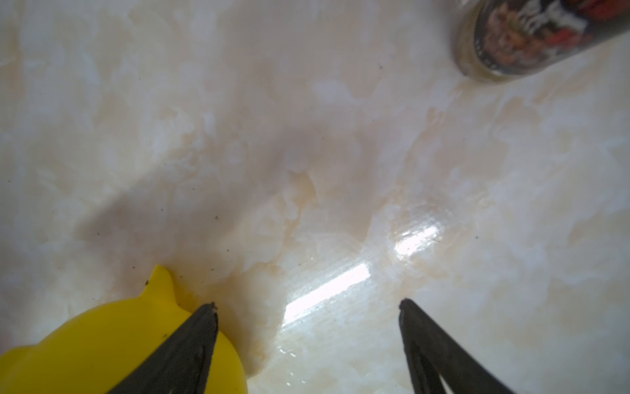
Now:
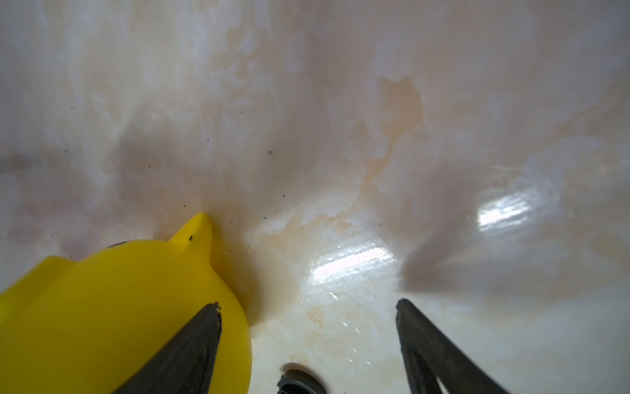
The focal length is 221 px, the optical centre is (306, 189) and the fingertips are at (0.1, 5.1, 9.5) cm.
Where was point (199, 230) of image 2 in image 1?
[155, 277]
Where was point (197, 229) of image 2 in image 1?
[153, 276]
